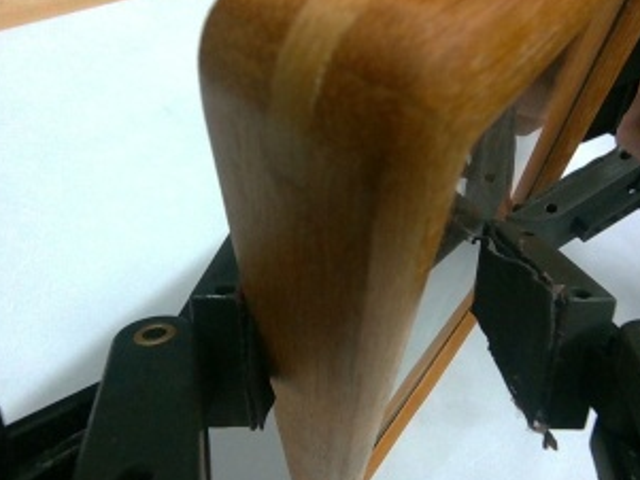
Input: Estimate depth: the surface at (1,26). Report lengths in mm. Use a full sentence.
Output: Seen from the camera, the surface at (1,26) lies at a depth of 353mm.
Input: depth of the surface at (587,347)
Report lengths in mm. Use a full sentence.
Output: The image puts the surface at (587,347) at a depth of 73mm.
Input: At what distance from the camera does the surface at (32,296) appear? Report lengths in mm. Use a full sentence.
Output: Relative to the camera, the surface at (32,296) sits at a depth of 205mm.
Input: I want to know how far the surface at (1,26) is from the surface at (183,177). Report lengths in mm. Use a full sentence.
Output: The estimated distance from the surface at (183,177) to the surface at (1,26) is 219mm.
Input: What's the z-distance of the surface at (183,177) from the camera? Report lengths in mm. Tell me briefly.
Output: The depth at the surface at (183,177) is 271mm.
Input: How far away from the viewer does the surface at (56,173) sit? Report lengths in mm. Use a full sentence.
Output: The distance from the camera to the surface at (56,173) is 252mm.
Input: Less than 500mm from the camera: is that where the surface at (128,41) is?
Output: Yes
